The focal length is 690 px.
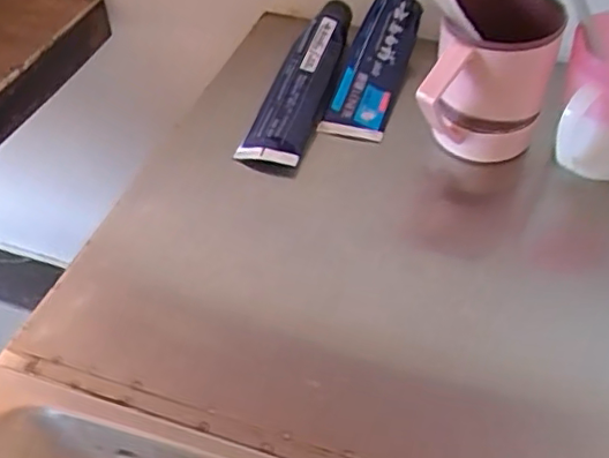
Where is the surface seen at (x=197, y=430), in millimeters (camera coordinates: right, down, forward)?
(-59, 112, 379)

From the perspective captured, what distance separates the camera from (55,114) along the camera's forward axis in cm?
105.1

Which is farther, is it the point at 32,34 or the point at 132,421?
the point at 32,34

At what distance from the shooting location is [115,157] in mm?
1065

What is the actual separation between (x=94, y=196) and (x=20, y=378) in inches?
30.21

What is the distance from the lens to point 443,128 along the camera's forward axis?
504mm

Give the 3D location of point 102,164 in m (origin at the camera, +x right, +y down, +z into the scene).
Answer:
(-0.316, -0.101, 1.085)

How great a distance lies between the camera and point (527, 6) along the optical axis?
48.2cm

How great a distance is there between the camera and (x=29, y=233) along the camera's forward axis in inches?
48.97

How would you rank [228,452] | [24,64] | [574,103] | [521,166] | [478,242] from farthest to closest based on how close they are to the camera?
[24,64] > [478,242] > [521,166] > [574,103] > [228,452]

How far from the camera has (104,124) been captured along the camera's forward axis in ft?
3.369

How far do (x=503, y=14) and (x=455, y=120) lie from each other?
0.082m

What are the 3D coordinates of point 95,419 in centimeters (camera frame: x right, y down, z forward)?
(-11.7, 10.6, 38.2)

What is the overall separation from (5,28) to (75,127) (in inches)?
12.78

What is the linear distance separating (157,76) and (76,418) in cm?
65.3

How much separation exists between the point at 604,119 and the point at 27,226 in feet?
3.407

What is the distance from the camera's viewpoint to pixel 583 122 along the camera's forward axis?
1.527 feet

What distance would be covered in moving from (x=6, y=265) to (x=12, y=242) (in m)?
0.107

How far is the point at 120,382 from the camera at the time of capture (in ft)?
1.323

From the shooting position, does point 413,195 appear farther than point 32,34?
No

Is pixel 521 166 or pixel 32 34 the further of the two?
pixel 32 34

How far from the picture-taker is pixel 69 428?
1.248 ft

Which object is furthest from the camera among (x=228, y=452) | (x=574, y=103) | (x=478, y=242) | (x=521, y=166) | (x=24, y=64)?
(x=24, y=64)
